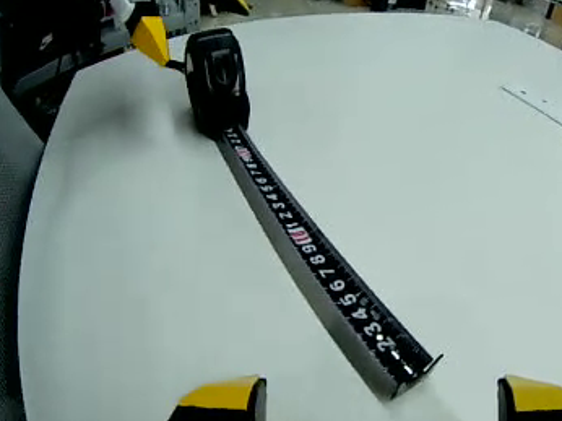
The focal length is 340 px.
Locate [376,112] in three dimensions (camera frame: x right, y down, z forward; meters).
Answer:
(0.091, -0.098, 0.324)

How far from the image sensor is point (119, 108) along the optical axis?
37.3 cm

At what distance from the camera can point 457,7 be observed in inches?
155.20

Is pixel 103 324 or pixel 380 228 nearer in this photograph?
pixel 103 324

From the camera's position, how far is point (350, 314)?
0.498 ft

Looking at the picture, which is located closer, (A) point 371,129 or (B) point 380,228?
(B) point 380,228

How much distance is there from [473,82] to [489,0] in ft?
18.690

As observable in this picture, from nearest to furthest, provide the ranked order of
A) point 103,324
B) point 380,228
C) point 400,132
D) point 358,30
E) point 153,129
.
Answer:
point 103,324
point 380,228
point 400,132
point 153,129
point 358,30

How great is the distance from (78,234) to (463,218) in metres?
0.281

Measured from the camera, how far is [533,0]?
12.708 feet

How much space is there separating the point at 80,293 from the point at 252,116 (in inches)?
8.63

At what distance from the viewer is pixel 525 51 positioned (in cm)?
58.0

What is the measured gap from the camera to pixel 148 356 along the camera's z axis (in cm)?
16.1

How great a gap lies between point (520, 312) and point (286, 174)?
0.186 m

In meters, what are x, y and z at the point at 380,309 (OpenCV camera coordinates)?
(0.045, 0.047, 0.152)

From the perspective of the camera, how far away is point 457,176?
248 mm

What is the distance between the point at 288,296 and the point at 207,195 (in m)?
0.102

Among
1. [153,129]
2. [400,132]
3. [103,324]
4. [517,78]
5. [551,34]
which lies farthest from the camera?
[551,34]

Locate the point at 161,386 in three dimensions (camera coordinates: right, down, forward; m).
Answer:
(-0.064, 0.084, 0.149)

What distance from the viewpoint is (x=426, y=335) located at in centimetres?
15.6

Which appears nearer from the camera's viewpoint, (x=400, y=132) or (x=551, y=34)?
(x=400, y=132)

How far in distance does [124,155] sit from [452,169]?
0.289 meters

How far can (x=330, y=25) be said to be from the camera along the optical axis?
0.598 m
